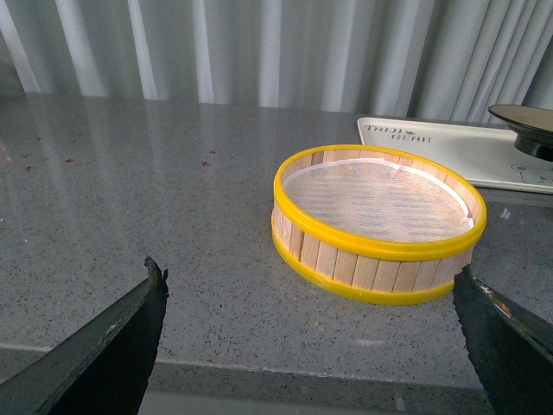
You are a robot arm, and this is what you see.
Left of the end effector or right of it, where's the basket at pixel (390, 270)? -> right
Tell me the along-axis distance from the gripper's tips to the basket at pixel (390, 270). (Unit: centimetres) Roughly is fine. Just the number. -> 15
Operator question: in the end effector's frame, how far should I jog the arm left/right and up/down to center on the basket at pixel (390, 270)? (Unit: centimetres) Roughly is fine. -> right by 9, down by 12
